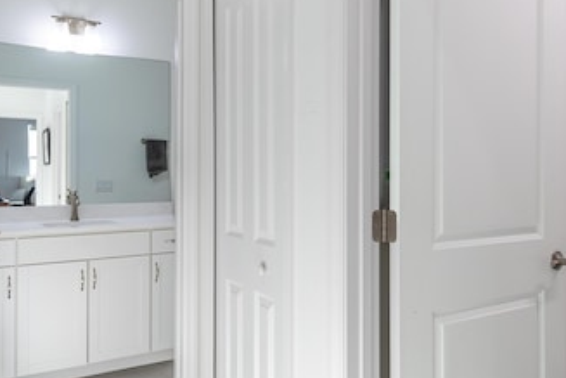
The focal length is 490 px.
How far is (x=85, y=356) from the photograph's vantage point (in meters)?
2.88

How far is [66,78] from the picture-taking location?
11.0ft

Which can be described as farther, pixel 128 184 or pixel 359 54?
pixel 128 184

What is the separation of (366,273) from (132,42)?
2869mm

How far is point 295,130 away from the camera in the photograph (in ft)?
4.82

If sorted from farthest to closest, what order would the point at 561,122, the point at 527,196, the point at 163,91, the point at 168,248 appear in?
the point at 163,91 → the point at 168,248 → the point at 561,122 → the point at 527,196

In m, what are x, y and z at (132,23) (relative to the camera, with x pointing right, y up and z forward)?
(-1.07, 1.17, 3.33)

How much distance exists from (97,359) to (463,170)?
246 centimetres

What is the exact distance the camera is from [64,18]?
3.15 metres

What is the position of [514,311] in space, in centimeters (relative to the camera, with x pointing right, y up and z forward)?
(72, -38, 157)

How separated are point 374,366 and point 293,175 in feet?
1.89

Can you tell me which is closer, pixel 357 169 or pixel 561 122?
pixel 357 169

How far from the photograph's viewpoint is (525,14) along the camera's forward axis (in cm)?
158

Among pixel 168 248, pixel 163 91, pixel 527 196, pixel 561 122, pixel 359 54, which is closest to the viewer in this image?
pixel 359 54

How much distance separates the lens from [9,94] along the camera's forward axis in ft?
10.5

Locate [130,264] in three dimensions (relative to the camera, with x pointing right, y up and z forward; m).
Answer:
(-0.95, -0.46, 3.00)

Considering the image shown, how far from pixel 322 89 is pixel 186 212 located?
3.23 ft

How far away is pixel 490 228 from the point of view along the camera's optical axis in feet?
4.94

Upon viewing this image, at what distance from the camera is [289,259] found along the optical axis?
4.95 ft

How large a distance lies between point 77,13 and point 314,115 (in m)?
2.49

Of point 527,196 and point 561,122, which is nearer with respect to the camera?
point 527,196

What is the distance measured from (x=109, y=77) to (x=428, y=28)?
2782 mm

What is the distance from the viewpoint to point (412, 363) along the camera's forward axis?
1353 mm
